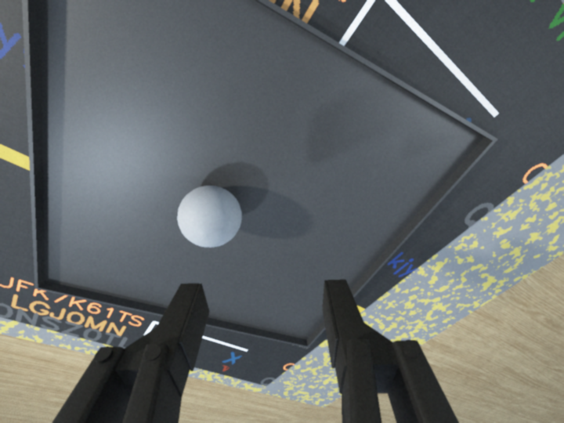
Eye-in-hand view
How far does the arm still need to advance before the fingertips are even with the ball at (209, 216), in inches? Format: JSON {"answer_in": 2.0}
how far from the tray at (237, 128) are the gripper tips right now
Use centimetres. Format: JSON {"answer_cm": 10.1}
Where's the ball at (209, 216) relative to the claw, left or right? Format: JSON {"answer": "left"}
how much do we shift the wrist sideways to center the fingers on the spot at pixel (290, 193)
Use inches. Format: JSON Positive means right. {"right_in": 0.5}
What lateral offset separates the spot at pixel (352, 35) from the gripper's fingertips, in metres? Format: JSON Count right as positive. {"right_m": 0.045}
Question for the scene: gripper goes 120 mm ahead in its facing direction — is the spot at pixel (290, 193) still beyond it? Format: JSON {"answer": false}
